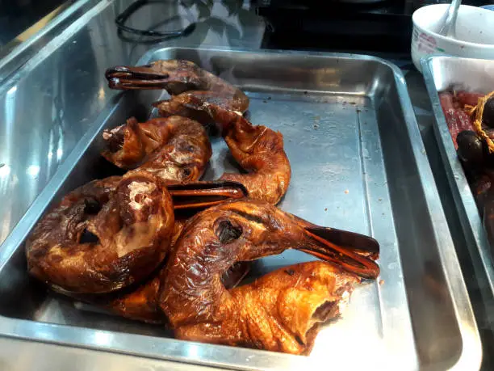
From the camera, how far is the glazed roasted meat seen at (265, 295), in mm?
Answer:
approx. 450 mm
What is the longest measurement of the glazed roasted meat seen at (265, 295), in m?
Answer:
approx. 0.170 m
